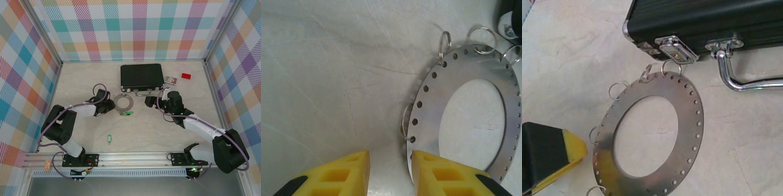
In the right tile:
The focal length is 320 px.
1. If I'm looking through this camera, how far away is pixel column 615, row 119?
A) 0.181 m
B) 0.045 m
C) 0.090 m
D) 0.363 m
D)
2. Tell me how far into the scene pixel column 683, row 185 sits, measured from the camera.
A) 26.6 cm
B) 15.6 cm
A)
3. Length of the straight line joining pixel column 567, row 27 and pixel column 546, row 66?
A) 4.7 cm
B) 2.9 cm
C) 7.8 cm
C)
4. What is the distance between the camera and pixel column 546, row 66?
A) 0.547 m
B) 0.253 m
A)
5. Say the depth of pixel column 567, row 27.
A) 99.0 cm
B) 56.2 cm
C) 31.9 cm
B)
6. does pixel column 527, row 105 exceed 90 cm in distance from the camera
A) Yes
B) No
B)
